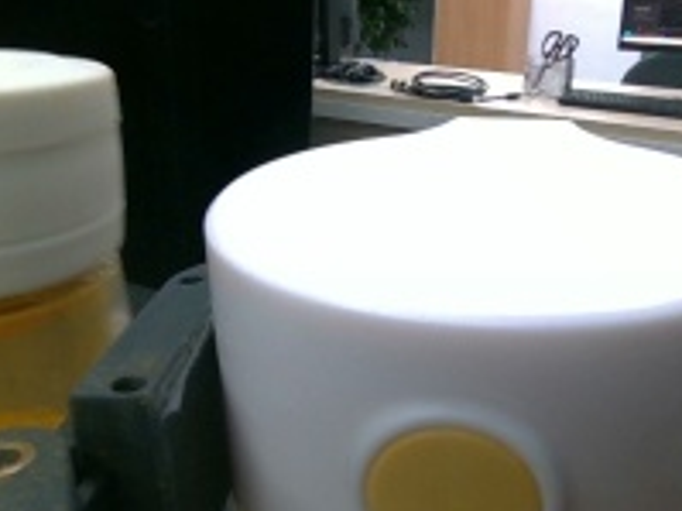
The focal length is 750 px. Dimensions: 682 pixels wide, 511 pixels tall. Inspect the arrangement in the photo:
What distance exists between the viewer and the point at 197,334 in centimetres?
8.6

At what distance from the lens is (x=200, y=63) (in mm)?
1524

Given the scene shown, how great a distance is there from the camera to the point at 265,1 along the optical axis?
1.47m

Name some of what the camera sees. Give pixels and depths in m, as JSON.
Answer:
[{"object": "white jar", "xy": [502, 368], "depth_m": 0.059}]

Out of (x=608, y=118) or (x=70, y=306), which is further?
(x=608, y=118)

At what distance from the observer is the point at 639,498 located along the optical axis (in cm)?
6.3

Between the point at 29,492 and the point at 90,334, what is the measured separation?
120 millimetres

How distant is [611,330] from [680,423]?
12mm

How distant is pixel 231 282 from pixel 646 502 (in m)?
0.04

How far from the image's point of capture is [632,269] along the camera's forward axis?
63mm

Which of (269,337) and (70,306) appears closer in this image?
(269,337)

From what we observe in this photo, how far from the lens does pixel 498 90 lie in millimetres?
1711

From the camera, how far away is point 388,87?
5.887ft

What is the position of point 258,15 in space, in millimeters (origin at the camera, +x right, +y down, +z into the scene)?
(-156, -466, 1476)

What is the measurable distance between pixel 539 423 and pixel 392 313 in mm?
15

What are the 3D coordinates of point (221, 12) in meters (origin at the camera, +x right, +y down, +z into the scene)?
(-0.230, -0.475, 1.489)

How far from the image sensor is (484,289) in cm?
6.1
